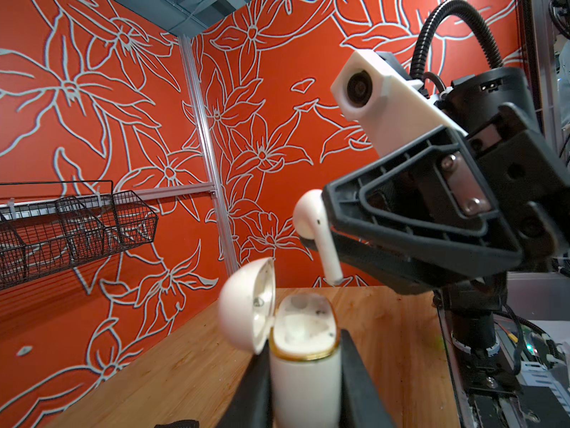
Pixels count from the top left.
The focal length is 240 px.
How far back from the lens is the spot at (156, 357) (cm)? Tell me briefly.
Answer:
Its depth is about 63.9 cm.
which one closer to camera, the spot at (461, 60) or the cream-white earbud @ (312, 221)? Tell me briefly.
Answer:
The cream-white earbud @ (312, 221), it seems.
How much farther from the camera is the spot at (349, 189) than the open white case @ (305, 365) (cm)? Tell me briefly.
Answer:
The spot at (349, 189) is farther by 2.2 cm.
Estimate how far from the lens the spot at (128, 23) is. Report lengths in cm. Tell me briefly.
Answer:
It's about 76.5 cm away.
